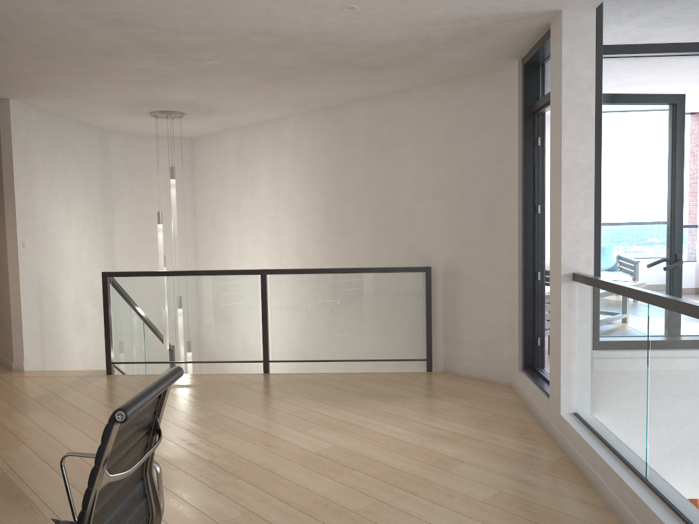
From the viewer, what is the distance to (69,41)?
13.7 feet

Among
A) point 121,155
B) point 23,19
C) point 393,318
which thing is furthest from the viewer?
point 121,155

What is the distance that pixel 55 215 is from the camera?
269 inches

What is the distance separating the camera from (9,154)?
604 centimetres

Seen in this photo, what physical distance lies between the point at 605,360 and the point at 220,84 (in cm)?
401

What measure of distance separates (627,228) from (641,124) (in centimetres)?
66

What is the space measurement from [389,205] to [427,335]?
1368 mm

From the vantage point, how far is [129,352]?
5.95 meters

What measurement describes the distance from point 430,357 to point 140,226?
4831mm

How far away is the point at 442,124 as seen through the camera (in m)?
5.66

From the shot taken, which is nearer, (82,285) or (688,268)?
(688,268)

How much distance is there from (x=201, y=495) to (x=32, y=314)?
401 cm

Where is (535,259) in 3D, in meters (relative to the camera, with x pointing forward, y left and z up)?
(4.89, -1.48, 0.02)

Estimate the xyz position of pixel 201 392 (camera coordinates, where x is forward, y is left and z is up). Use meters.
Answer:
(5.26, 1.26, -1.12)

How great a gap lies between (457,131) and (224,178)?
400cm

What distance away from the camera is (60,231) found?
273 inches

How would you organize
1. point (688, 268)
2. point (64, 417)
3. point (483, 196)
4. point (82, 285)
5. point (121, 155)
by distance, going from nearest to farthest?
point (688, 268) < point (64, 417) < point (483, 196) < point (82, 285) < point (121, 155)

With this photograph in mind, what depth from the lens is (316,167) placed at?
23.0 feet

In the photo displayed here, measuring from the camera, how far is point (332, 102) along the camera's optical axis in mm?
6520

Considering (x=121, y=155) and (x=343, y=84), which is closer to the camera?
(x=343, y=84)

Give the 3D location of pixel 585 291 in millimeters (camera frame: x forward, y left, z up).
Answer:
(3655, -1406, -177)

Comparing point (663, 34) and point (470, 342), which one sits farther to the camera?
point (470, 342)

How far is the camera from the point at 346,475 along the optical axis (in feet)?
11.5
